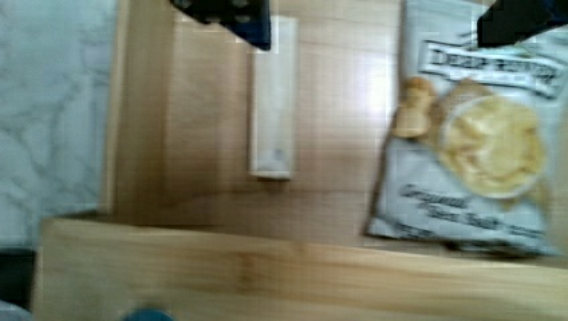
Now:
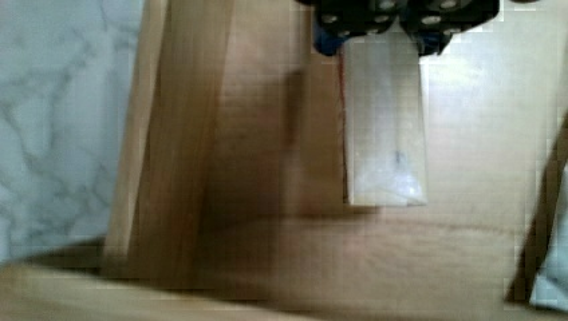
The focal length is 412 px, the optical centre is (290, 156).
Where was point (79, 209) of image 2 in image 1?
[76, 200]
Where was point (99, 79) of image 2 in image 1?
[84, 107]
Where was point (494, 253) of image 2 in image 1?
[352, 206]
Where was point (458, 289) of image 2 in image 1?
[330, 230]
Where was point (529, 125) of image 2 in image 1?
[369, 122]
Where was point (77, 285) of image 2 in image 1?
[85, 226]
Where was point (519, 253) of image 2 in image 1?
[367, 205]
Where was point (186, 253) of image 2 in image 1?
[151, 220]
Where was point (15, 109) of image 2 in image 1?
[24, 132]
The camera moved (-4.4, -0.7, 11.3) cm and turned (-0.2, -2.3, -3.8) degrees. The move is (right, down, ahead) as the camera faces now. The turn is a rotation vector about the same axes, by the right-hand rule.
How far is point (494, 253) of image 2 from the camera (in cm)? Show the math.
Same point in image 1: (352, 206)
Lens distortion: small
With the camera's turn undone = (352, 206) rotated by (0.2, 2.3, 3.8) degrees = (366, 209)
Disparity in x = 366 - 494 = -128 px
Pixels from centre = 366 - 290 = 76 px
Depth = (focal length × move right - pixels from centre × move ahead) / disparity = (412 × (-4.4) - 76 × 11.3) / (-128) = (-1812.8 - 858.8) / (-128) = -2671.6 / (-128) = 20.9 cm
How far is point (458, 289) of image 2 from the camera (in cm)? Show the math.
Same point in image 1: (330, 230)
Lens distortion: small
With the camera's turn undone = (330, 230) rotated by (0.2, 2.3, 3.8) degrees = (342, 232)
Disparity in x = 342 - 458 = -116 px
Pixels from centre = 342 - 290 = 52 px
Depth = (focal length × move right - pixels from centre × move ahead) / disparity = (412 × (-4.4) - 52 × 11.3) / (-116) = (-1812.8 - 587.6) / (-116) = -2400.4 / (-116) = 20.7 cm
